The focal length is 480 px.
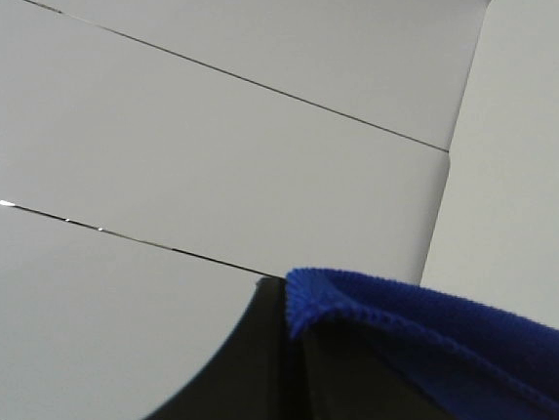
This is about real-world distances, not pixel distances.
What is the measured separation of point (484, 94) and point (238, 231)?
0.654m

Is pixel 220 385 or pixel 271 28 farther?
pixel 271 28

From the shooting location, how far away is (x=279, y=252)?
1.090 meters

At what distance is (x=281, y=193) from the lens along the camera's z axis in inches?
43.10

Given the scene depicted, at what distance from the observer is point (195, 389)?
7.3cm

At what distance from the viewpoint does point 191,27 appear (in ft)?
3.452

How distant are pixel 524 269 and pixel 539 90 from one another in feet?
1.161

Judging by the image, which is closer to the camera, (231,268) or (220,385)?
(220,385)

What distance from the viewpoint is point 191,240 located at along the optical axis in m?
1.040

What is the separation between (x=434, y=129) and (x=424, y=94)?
9.1cm

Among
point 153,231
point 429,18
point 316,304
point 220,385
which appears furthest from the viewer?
point 429,18

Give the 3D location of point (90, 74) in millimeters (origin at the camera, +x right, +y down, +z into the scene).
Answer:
(-392, -281, 998)

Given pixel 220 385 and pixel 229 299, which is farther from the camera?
pixel 229 299

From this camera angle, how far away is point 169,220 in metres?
1.029

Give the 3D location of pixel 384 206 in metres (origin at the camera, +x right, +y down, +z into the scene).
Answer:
(0.254, -0.008, 1.156)

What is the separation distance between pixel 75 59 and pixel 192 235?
1.435ft

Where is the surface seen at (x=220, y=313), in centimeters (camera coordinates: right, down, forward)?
(-12.5, 22.0, 104.9)

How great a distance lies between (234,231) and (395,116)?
48.3 cm

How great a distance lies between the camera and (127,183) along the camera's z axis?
3.312 ft

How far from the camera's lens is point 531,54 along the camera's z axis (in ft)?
3.215

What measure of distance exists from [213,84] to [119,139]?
0.769 feet

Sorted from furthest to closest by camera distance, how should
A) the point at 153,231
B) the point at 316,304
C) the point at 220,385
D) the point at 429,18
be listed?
the point at 429,18 > the point at 153,231 > the point at 316,304 > the point at 220,385

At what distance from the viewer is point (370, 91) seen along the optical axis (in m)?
1.154
